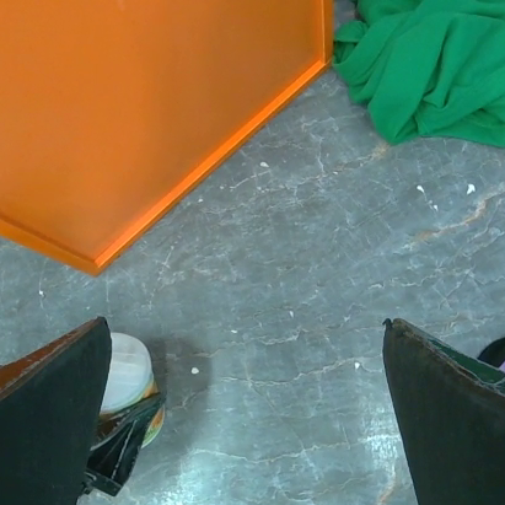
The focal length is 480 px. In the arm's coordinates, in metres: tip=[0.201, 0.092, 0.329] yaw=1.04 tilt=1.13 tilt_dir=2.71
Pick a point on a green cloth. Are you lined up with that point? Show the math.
Green cloth: pixel (442, 59)
Going straight down, the gripper lands at: (310, 375)
Gap right in the image ≈ 0.127 m
Gap up in the image ≈ 0.265 m
Image right, in the arm's axes = (cos(yaw), sin(yaw)) = (cos(1.04), sin(1.04)) = (0.506, 0.862)
Image up, in the arm's axes = (-sin(yaw), cos(yaw)) = (-0.862, 0.506)
Move = gap right × image right + gap up × image up = 0.127 × (0.506, 0.862) + 0.265 × (-0.862, 0.506) = (-0.164, 0.244) m
New position = tip + move = (0.201, 0.092) + (-0.164, 0.244) = (0.037, 0.336) m
Length of the move = √((-0.164)² + 0.244²) = 0.294 m
Lined up (within 0.02 m)? 0.294 ≥ 0.02, so no
